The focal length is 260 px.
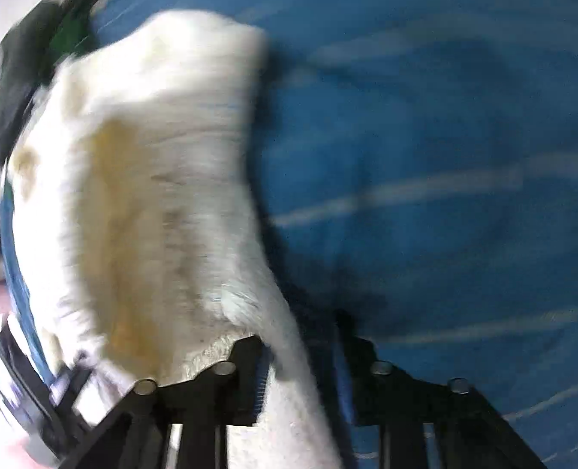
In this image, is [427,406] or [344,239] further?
[344,239]

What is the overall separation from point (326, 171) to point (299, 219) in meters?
0.021

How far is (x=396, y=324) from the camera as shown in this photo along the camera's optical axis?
0.092 metres

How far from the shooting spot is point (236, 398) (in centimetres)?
6.6

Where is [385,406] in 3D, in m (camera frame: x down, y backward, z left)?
(0.045, -0.056, -0.025)

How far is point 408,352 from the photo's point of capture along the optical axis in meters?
0.091

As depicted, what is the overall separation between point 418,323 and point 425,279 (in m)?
0.018

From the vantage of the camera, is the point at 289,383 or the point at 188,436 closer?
the point at 188,436

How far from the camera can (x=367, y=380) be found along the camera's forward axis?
6.7cm

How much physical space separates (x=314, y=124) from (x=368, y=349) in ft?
0.270

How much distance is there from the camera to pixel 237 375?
74 millimetres

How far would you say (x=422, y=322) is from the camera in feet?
0.289

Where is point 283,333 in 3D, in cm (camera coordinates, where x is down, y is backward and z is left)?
(3.7, -9.7, 0.2)

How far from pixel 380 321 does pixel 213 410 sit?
6.9cm

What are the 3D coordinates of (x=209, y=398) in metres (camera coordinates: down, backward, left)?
(0.045, -0.061, 0.023)

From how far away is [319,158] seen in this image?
0.094m

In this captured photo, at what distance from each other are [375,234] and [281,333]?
51 mm

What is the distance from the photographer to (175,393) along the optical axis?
0.215ft

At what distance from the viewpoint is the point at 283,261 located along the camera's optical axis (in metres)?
0.105

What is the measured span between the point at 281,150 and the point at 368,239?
0.154 feet

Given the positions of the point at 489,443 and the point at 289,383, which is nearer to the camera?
the point at 489,443
